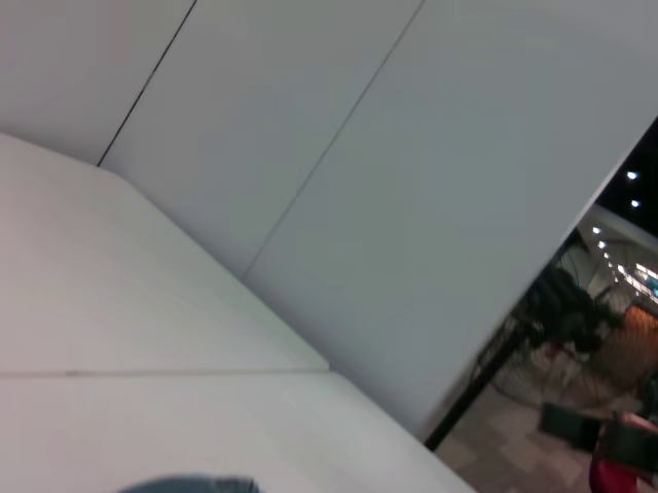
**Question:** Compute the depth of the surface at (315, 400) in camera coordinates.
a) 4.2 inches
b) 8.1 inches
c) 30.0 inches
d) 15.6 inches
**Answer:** c

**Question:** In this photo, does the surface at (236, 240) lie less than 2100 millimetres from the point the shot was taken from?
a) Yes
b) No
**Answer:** a

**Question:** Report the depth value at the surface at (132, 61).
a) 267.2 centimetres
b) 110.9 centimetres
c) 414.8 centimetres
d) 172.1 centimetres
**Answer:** b

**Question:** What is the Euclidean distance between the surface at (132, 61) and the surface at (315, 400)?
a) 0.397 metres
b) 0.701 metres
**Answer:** b

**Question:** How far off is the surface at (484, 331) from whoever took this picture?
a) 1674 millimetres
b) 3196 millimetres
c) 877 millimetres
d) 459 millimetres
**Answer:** c

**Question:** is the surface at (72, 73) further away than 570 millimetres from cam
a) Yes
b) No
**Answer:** a

